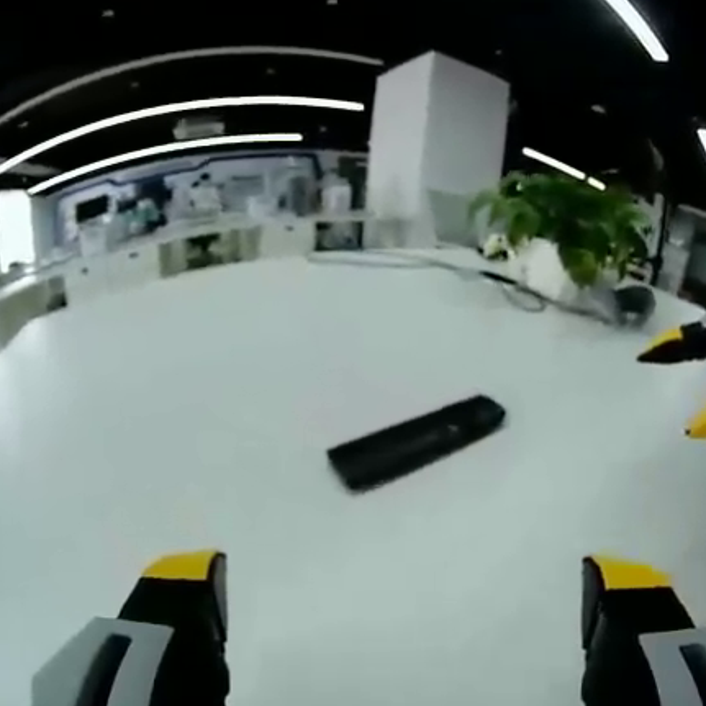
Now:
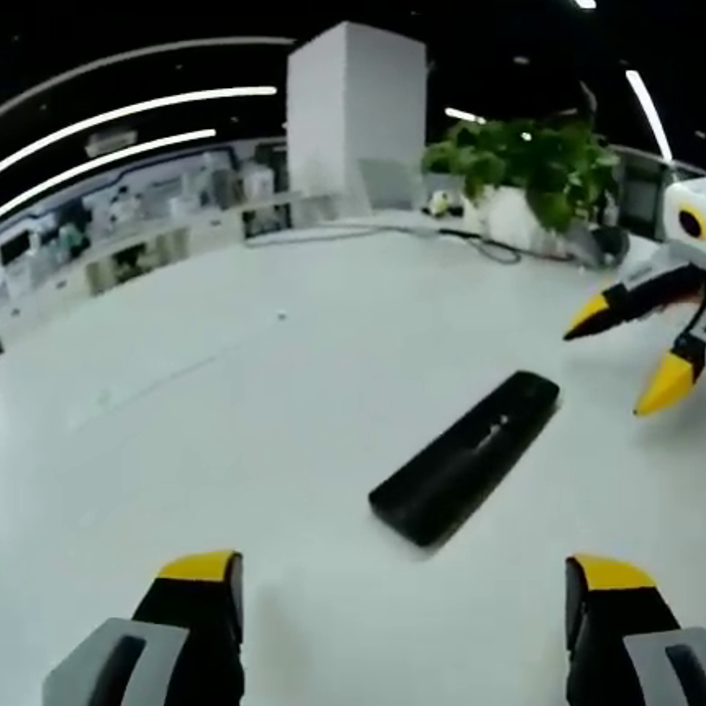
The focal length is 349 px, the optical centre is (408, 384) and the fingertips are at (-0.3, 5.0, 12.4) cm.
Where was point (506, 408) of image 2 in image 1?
[458, 423]
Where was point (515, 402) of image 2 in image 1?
[465, 417]
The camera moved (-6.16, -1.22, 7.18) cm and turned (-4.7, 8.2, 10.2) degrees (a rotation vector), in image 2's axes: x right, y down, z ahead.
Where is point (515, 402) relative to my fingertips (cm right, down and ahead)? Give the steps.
In image 1: (465, 417)
Lens distortion: small
Corrected for the turn = (465, 417) rotated by (4.7, -8.2, -10.2) degrees = (417, 382)
Shift in x = 417 - 515 = -98 px
Pixels from centre = 417 - 408 = 9 px
Depth = (focal length * move right - pixels from centre * move ahead) / shift = (349 * (-6.16) - 9 * 7.18) / (-98) = (-2149.84 - 64.62) / (-98) = -2214.46 / (-98) = 22.6 cm
Right of the camera ≈ 7.1 cm
Down from the camera ≈ 1.2 cm
From the fingertips = (right, down, depth) - fingertips = (7.1, 1.2, 22.6) - (-0.3, 5.0, 12.4) = (7.4, -3.8, 10.2) cm
If I closed now, would that point be between the fingertips? no
